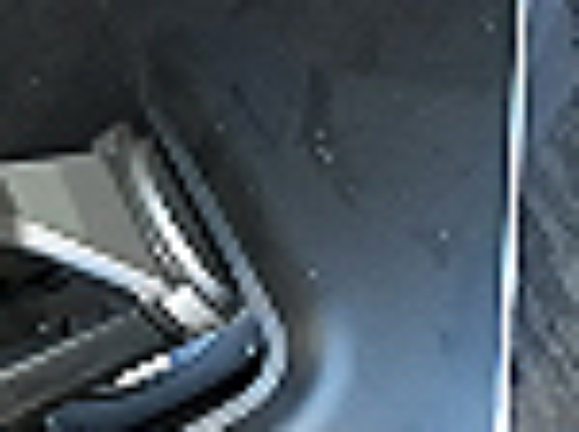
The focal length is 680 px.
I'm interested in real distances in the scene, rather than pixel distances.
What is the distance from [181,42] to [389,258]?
18.7 cm

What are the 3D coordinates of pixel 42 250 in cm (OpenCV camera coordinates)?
(-9.9, 1.4, 26.0)

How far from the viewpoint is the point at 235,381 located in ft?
1.399

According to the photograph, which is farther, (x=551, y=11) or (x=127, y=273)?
(x=551, y=11)

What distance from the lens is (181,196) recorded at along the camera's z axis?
37.3cm

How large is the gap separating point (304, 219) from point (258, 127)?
0.063 metres

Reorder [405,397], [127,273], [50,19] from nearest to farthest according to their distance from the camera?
1. [127,273]
2. [405,397]
3. [50,19]

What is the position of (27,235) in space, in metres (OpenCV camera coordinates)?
(-0.103, 0.008, 0.253)

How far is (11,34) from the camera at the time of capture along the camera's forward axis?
483 millimetres

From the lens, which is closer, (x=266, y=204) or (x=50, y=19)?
(x=266, y=204)

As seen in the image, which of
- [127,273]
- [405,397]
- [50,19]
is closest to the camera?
[127,273]

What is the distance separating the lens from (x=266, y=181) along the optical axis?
404mm

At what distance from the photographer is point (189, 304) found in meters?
0.335

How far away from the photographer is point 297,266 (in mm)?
393

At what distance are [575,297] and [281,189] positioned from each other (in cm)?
37.9

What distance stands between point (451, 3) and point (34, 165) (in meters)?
0.247

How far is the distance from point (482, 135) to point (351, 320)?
121 mm

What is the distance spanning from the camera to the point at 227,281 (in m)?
0.372

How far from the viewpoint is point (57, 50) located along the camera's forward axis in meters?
0.468

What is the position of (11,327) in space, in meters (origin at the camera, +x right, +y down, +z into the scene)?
(-0.098, 0.040, 0.225)

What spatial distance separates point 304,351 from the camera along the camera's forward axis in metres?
0.384

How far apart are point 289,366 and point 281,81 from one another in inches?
6.58
